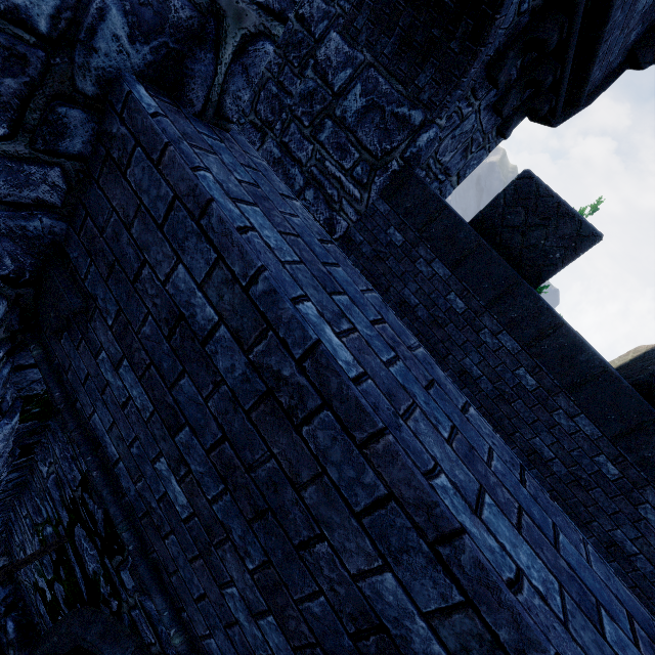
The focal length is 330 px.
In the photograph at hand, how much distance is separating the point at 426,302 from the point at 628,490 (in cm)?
326

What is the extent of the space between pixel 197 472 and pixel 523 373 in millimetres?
4043

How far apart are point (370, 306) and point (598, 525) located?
4.53m

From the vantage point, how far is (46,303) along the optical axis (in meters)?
2.69

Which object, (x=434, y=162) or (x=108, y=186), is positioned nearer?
(x=108, y=186)

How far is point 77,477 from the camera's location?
4332 mm

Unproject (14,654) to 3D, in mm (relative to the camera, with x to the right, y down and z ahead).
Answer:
(-5933, 6205, 6215)

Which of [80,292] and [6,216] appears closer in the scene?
[6,216]

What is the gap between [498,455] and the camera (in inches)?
71.9

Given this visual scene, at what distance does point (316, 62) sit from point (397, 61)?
1.38 m

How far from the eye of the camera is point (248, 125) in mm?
7945

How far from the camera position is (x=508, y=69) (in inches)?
170

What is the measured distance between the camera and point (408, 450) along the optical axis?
1.34m

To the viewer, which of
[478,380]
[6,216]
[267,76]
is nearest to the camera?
[6,216]

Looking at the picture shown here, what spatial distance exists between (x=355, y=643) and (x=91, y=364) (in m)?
2.59

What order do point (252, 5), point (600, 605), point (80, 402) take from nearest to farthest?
point (600, 605) → point (252, 5) → point (80, 402)

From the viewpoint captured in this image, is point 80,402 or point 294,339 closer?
point 294,339

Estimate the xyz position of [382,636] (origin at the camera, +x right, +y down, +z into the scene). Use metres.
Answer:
(0.25, 1.43, 1.51)

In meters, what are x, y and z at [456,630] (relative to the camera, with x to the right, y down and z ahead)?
(0.52, 1.22, 1.32)

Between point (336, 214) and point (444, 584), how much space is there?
16.1ft

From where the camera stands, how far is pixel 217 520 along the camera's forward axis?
2045mm

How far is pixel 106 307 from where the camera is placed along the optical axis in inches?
93.6

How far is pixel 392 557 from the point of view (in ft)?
4.68
